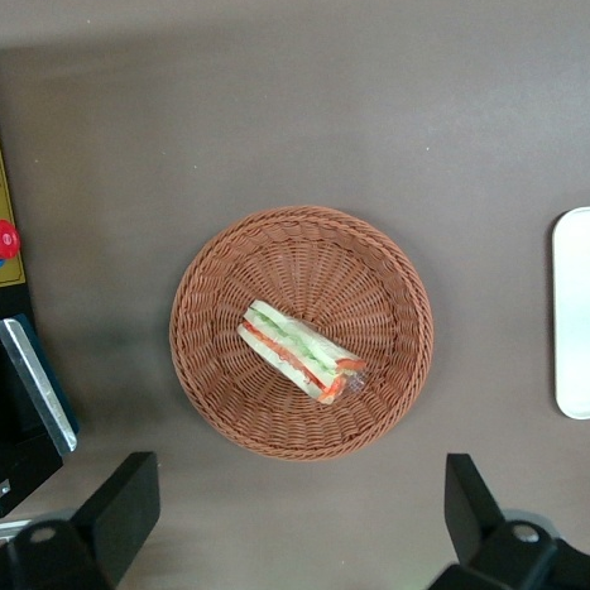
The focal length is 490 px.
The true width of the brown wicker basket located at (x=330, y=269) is 11.4 in.
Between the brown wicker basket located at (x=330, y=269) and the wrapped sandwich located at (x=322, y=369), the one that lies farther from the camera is the brown wicker basket.
